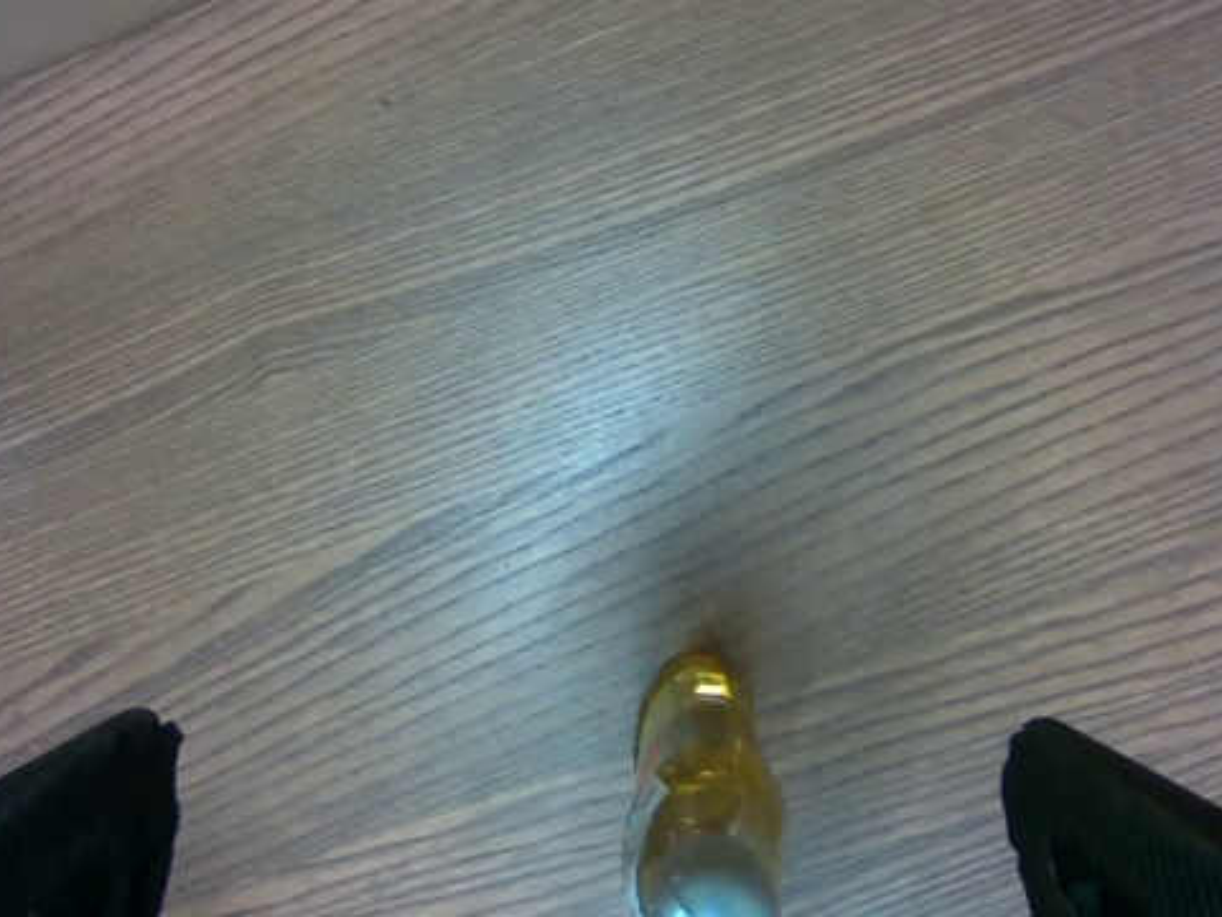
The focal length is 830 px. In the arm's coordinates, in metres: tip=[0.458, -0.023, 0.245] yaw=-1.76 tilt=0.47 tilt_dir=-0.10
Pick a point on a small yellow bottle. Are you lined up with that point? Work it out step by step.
Small yellow bottle: at (706, 813)
Spot straight below the gripper: (641, 564)
Offset right in the image ≈ 0.018 m
Offset up in the image ≈ -0.047 m
Image right, in the arm's axes = (cos(yaw), sin(yaw)) = (cos(-1.76), sin(-1.76)) = (-0.188, -0.982)
Image up, in the arm's axes = (-sin(yaw), cos(yaw)) = (0.982, -0.188)
Move = offset right × image right + offset up × image up = 0.018 × (-0.188, -0.982) + (-0.047) × (0.982, -0.188) = (-0.050, -0.009) m
Target = tip + move = (0.458, -0.023) + (-0.050, -0.009) = (0.408, -0.032) m
Distance to move = √((-0.050)² + (-0.009)²) = 0.051 m
Lined up (within 0.02 m)? 0.051 ≥ 0.02, so no
